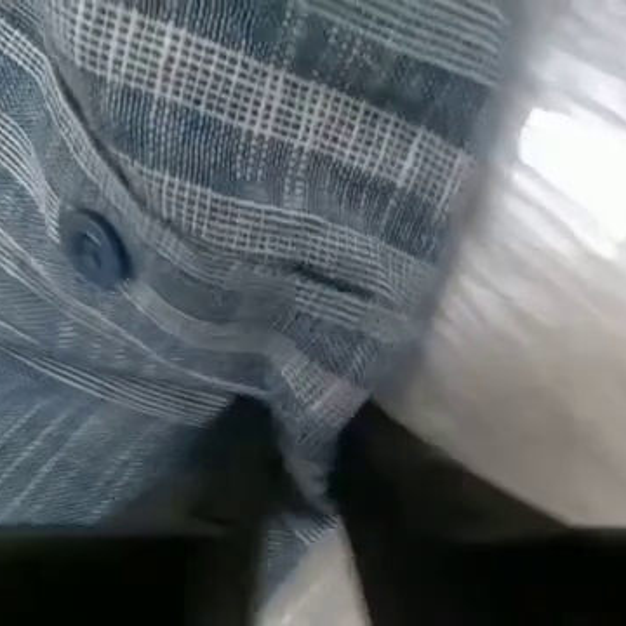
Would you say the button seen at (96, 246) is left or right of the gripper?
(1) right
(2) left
2
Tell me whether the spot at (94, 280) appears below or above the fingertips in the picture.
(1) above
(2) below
1
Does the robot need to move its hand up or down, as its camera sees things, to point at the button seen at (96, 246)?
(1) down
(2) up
2
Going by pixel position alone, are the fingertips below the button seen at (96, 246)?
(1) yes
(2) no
1
